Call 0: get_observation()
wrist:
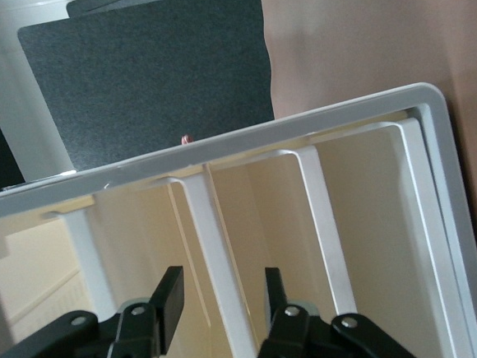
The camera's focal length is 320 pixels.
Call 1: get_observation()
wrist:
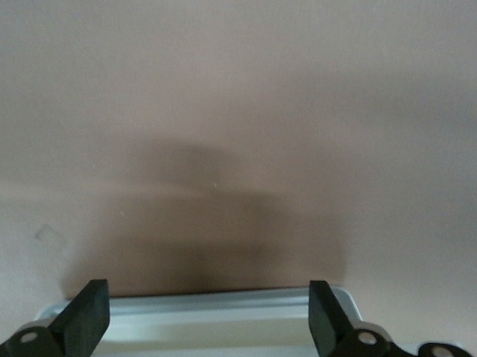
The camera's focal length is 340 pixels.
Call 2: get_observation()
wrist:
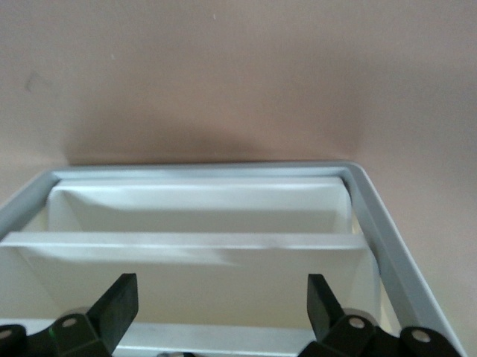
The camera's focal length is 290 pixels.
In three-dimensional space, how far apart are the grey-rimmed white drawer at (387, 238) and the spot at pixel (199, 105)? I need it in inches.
6.5
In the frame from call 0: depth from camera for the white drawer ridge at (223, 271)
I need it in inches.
6.9
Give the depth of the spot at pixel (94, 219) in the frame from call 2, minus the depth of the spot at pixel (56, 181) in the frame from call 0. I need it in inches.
4.4
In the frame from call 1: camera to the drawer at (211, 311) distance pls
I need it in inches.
12.2
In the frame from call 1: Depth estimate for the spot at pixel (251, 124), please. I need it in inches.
9.6
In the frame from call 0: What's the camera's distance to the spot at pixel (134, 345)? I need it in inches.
3.6
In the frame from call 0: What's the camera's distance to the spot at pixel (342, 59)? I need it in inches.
11.9
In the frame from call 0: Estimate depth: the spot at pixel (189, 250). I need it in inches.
8.5
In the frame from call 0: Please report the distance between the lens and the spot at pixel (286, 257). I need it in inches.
8.3
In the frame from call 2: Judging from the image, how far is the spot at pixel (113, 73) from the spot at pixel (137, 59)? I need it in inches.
0.9
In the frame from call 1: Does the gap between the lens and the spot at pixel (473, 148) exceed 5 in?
Yes
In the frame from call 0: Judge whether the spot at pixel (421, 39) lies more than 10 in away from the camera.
No
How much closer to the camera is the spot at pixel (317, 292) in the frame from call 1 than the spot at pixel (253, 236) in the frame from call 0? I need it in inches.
2.5
